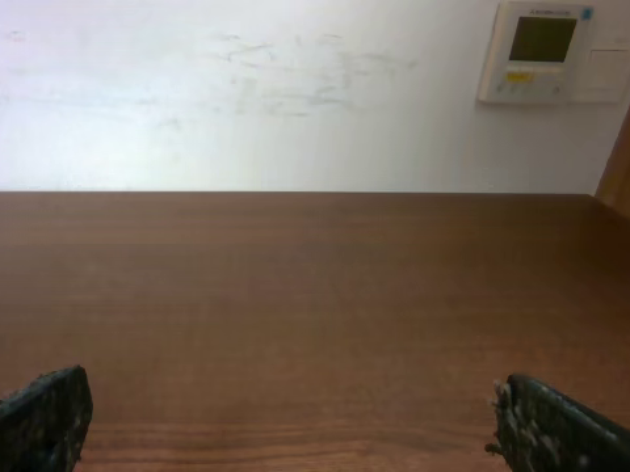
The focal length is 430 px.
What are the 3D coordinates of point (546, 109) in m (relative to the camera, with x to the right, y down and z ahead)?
(0.339, -0.186, 0.633)

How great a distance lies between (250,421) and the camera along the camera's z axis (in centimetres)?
28.5

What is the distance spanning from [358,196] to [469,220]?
16.0 centimetres

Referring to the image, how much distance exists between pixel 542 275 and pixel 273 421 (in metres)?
0.348

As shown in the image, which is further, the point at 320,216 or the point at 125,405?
the point at 320,216

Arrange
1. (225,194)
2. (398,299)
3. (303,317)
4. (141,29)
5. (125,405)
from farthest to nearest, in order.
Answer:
(225,194)
(141,29)
(398,299)
(303,317)
(125,405)

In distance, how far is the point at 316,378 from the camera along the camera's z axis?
32.3cm

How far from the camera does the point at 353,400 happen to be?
30.7cm

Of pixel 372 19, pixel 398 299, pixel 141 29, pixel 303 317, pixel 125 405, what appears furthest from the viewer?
pixel 372 19

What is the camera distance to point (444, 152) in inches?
25.30

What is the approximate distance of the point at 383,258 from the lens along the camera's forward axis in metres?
0.485

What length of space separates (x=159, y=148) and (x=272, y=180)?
0.163 metres

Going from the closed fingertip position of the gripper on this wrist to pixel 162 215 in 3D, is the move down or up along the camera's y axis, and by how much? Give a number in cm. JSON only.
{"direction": "up", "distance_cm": 6.1}

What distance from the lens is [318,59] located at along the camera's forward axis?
552 mm

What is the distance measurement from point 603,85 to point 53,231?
765 mm

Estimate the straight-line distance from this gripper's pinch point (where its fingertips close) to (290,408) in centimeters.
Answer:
22.0

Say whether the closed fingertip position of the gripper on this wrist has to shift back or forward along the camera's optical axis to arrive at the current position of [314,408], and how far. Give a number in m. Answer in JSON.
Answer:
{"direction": "forward", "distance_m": 0.204}

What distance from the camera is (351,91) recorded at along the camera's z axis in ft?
1.897

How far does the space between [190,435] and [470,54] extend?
56.3cm

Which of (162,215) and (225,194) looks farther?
(225,194)

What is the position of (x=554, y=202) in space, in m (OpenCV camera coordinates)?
(0.374, -0.052, 0.676)

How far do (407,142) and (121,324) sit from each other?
45.5 centimetres

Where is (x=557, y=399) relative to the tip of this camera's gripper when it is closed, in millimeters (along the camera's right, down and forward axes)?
(48, -5, -16)

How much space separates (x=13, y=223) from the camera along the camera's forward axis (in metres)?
0.500

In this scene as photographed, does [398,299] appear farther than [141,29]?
No

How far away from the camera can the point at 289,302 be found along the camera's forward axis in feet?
1.324

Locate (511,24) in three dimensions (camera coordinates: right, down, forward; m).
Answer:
(0.254, -0.275, 0.556)
